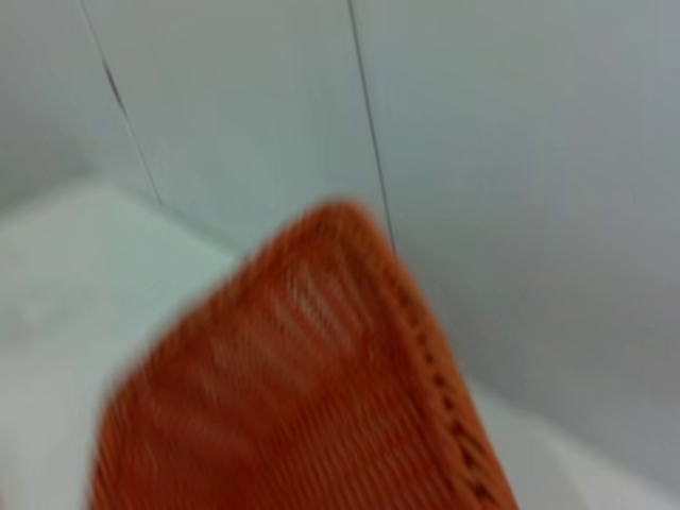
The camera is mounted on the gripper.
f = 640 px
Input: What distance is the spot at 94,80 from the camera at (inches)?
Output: approximately 25.6 in
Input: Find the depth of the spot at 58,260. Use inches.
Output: approximately 27.3 in
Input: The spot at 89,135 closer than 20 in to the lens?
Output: no
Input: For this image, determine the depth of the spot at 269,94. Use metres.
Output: approximately 0.435 m
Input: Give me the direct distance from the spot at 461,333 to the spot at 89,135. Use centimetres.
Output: approximately 53.1 cm
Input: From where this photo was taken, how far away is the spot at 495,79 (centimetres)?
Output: approximately 29.6 cm
